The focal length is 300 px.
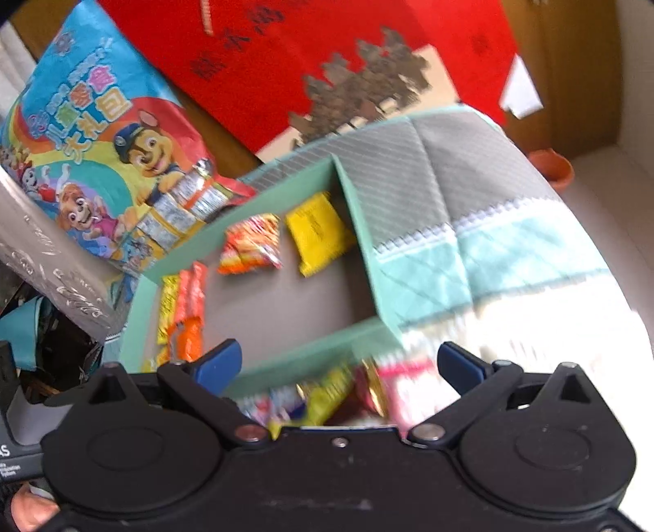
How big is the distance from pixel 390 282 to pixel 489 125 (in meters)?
0.28

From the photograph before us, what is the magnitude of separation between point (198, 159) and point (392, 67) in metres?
0.35

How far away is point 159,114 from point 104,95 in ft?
0.37

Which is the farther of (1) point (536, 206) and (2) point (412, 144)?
(2) point (412, 144)

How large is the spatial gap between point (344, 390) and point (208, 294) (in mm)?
285

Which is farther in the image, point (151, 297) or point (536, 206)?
point (151, 297)

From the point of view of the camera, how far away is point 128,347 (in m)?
0.37

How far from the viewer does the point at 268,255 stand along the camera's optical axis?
344mm

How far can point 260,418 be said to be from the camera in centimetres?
24.6

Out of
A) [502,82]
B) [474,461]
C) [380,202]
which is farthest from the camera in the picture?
[502,82]

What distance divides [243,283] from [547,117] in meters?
0.97

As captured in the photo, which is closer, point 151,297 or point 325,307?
point 325,307

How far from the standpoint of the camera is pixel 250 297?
35.9 cm

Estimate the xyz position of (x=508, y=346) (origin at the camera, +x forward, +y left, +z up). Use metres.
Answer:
(0.195, -0.126, -0.056)

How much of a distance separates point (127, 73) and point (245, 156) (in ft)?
0.91

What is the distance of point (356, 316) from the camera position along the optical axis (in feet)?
0.91

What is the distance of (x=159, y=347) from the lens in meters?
0.39

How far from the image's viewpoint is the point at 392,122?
0.44 m

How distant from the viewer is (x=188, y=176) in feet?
1.51

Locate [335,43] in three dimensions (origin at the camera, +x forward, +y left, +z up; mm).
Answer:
(363, 5, 338)

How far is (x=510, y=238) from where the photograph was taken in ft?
0.80

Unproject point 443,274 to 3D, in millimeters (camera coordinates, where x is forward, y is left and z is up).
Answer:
(259, -93, -4)

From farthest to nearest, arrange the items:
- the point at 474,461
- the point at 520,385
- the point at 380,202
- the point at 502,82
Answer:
the point at 502,82
the point at 380,202
the point at 520,385
the point at 474,461
